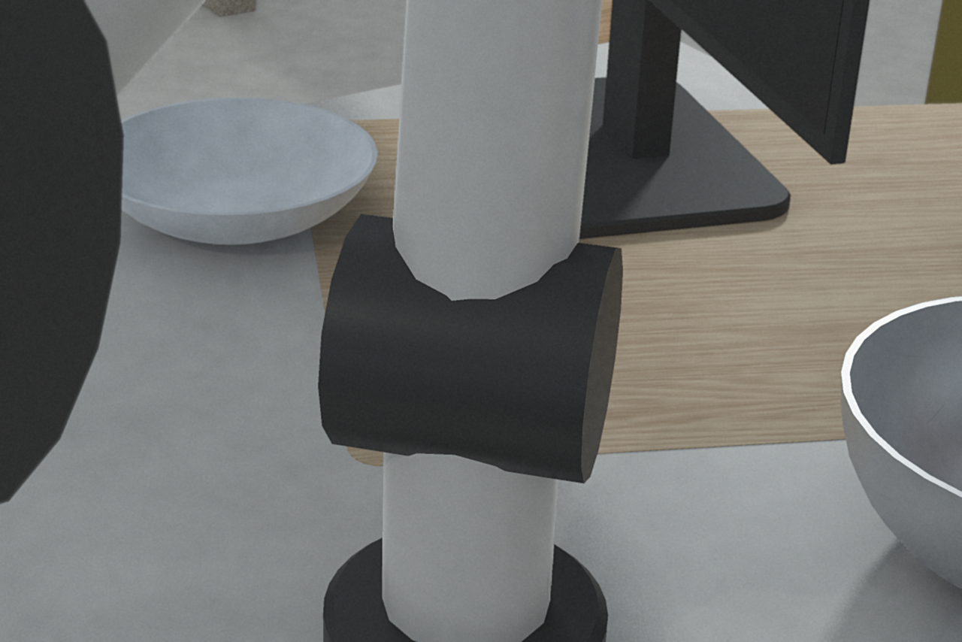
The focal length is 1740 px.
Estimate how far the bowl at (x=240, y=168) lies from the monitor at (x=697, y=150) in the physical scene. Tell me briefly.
Close to 286 mm.
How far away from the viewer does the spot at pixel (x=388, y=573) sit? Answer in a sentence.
The camera is 635 mm from the spot at pixel (x=388, y=573).
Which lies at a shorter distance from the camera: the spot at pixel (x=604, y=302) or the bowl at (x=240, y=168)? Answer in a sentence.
Pretty sure it's the spot at pixel (x=604, y=302).
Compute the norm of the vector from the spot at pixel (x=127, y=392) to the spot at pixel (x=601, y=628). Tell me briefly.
Just about 301 mm.
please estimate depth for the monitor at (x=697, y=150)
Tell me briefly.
Around 1096 mm.
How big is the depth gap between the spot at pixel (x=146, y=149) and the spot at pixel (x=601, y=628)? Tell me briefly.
Around 389 mm deeper.
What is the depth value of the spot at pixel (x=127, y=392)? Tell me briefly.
840 mm or so.
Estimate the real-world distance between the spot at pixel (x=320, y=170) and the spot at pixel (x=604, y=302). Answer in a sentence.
My estimate is 495 mm.
